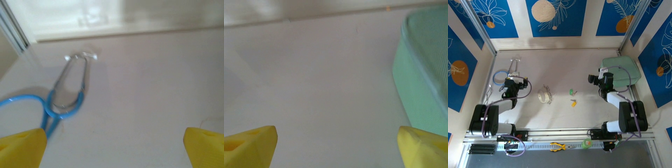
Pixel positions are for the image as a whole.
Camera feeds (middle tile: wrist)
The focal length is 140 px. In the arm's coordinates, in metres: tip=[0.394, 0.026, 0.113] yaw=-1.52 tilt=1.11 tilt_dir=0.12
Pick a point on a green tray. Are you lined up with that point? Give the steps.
Green tray: pixel (420, 80)
Spot straight below the gripper: (347, 157)
Offset right in the image ≈ 0.084 m
Offset up in the image ≈ 0.061 m
Image right, in the arm's axes = (cos(yaw), sin(yaw)) = (cos(-1.52), sin(-1.52)) = (0.051, -0.999)
Image up, in the arm's axes = (-sin(yaw), cos(yaw)) = (0.999, 0.051)
Move = offset right × image right + offset up × image up = 0.084 × (0.051, -0.999) + 0.061 × (0.999, 0.051) = (0.065, -0.081) m
Target = tip + move = (0.394, 0.026) + (0.065, -0.081) = (0.459, -0.055) m
Distance to move = √(0.065² + (-0.081)²) = 0.104 m
Lined up (within 0.02 m)? 0.104 ≥ 0.02, so no
